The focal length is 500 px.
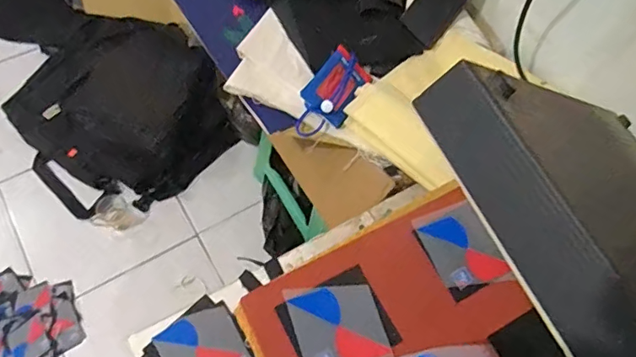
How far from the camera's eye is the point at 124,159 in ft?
4.50

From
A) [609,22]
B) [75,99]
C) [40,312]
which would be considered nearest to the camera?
[609,22]

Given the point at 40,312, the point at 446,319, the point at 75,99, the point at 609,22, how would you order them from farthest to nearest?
the point at 75,99 > the point at 40,312 > the point at 609,22 > the point at 446,319

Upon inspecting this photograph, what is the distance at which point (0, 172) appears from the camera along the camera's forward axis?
1.36m

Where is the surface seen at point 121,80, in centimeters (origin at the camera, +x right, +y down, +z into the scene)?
(-55.6, -27.7, 139.8)

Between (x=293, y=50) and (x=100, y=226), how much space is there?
773 mm

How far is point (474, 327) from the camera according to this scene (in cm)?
51.1

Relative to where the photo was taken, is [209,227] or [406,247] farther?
[209,227]

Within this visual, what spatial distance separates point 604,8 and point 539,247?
0.56 metres

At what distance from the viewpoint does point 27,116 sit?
4.590 ft

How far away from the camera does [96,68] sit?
140.3 cm

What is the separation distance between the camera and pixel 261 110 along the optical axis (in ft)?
2.44

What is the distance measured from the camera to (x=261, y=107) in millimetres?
742

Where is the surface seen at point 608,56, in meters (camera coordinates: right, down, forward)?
(0.395, -0.166, 0.673)

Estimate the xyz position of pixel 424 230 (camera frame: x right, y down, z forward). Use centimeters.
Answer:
(11.9, 5.8, 55.4)

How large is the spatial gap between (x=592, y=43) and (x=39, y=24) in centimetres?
150.5

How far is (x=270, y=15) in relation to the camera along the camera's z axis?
2.775ft

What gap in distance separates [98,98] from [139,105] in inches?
4.46

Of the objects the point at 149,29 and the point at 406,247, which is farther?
the point at 149,29

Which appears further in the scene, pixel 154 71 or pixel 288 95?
pixel 154 71

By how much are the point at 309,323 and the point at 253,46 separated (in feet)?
1.56

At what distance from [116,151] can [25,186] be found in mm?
258

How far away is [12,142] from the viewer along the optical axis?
138.3cm
